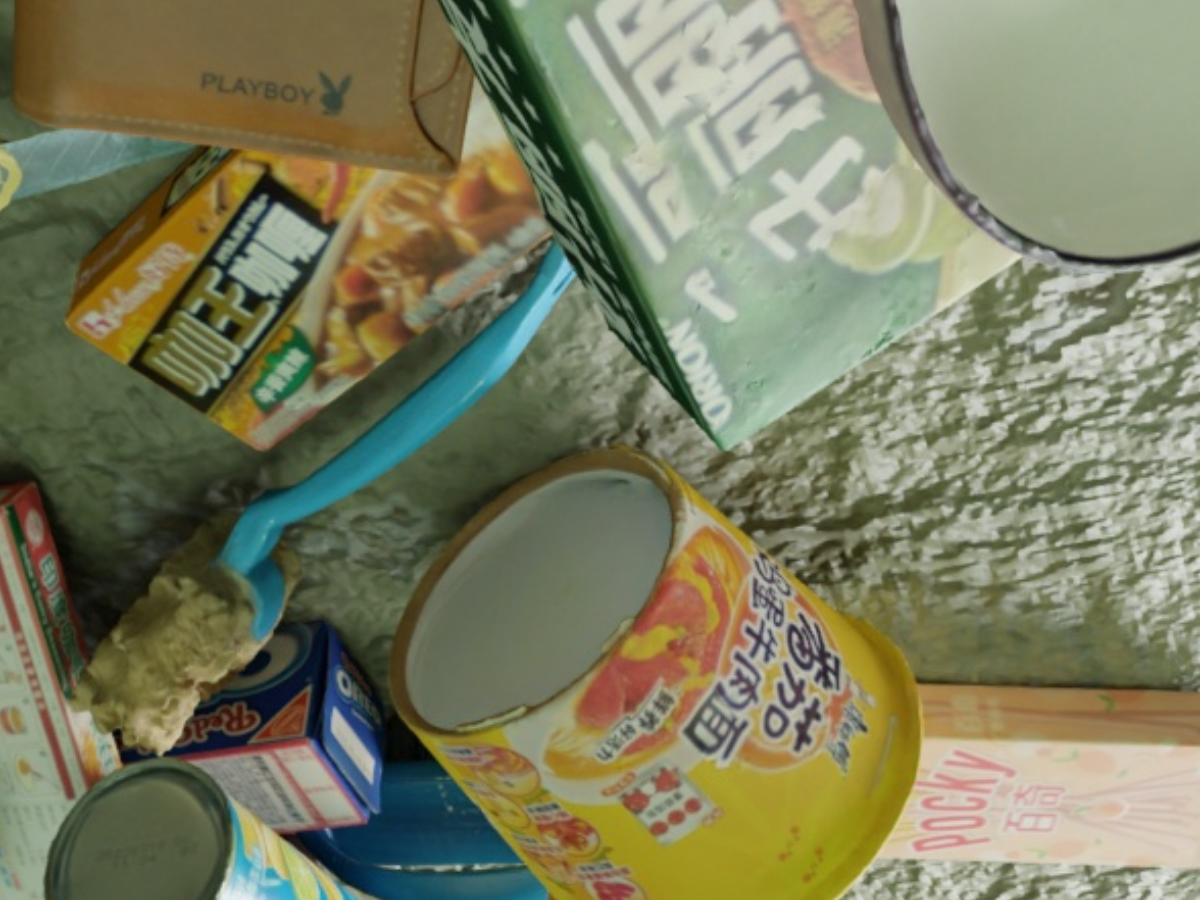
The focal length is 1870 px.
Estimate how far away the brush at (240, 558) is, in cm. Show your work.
Edges: (558, 246), (118, 741)
Real size across the view ~ 20.0 cm
Apparent size = sqrt((558 - 118)**2 + (741 - 246)**2) = 662 px
Distance from the camera = focal length * real size / apparent size = 1870 * 20.0 / 662 = 56.5 cm
